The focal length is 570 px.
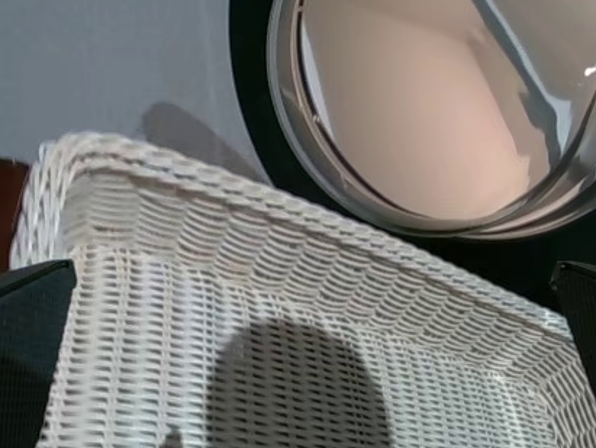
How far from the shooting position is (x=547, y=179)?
0.40 m

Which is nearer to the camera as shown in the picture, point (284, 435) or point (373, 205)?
point (284, 435)

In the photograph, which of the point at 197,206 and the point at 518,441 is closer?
the point at 197,206

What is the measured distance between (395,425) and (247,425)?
0.356 feet

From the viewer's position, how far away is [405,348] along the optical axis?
1.287 ft

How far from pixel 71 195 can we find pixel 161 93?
0.62 m

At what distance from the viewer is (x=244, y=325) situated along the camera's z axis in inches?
12.48

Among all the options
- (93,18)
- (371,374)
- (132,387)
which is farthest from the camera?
(93,18)

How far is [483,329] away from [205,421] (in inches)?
8.82

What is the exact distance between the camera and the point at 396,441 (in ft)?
1.15

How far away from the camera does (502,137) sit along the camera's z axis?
404 millimetres

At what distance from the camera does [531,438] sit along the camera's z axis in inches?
17.34

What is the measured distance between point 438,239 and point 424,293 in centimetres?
11.1

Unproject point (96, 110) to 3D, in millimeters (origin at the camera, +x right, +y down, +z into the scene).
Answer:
(-270, -152, 745)

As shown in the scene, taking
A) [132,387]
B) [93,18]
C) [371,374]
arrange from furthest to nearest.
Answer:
[93,18]
[371,374]
[132,387]

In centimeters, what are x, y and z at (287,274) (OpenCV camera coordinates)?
(-0.6, 2.9, 33.3)

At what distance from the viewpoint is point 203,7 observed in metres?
0.95

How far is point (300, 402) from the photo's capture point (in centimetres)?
32.0

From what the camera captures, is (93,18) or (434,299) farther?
(93,18)

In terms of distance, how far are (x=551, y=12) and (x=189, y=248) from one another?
0.26 m

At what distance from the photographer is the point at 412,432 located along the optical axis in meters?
0.36

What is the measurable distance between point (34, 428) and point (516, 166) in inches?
14.90

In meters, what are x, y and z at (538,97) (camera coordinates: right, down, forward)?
(0.156, -0.082, 0.384)
